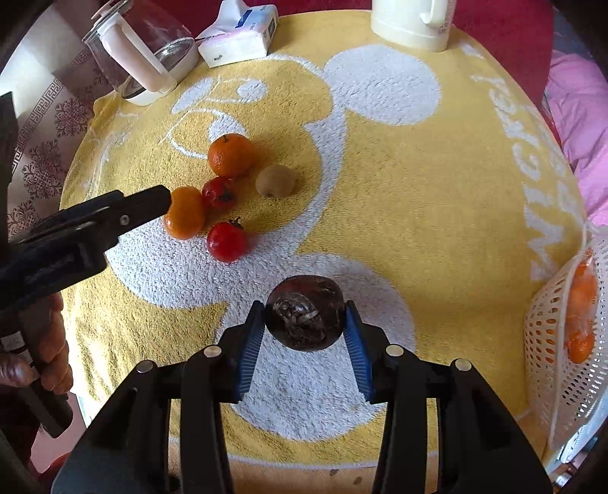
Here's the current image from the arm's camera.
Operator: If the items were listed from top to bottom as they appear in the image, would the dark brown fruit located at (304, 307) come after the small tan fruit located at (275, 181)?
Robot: Yes.
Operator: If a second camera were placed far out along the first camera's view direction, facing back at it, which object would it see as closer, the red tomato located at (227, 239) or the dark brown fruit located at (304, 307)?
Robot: The red tomato.
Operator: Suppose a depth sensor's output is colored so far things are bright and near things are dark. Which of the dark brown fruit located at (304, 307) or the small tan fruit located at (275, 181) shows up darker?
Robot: The dark brown fruit.
